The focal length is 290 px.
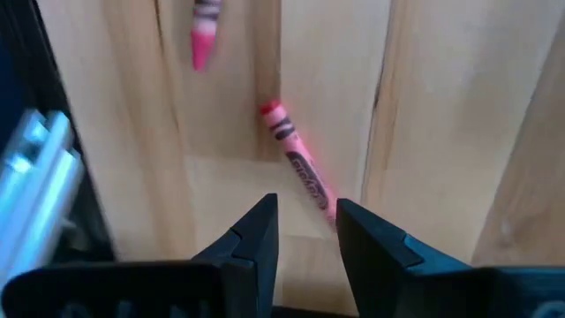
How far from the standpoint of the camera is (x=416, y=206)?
0.124 meters

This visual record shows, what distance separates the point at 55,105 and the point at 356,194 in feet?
0.469

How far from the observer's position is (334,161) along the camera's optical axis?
4.76 inches

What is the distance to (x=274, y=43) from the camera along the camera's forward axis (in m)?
0.105

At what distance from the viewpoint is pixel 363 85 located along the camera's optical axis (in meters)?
0.106

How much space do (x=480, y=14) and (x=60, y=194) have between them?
18.4 centimetres

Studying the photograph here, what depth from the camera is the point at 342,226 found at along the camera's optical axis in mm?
98

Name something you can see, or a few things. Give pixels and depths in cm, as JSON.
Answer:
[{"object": "pink crayon", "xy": [296, 163], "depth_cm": 11.9}]

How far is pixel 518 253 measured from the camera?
0.126 meters

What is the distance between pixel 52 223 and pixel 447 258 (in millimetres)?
156

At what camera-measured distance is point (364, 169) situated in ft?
0.395

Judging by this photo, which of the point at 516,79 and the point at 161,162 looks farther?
the point at 161,162

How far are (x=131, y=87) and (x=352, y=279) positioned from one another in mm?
115

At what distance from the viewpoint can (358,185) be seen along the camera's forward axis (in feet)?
0.407

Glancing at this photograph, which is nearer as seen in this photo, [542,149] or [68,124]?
[542,149]

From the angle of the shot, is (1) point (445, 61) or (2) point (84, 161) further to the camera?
(2) point (84, 161)

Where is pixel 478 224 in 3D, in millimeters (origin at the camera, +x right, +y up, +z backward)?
(83, -28, -123)

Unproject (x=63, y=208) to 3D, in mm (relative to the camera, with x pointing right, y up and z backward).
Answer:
(-107, -23, -134)
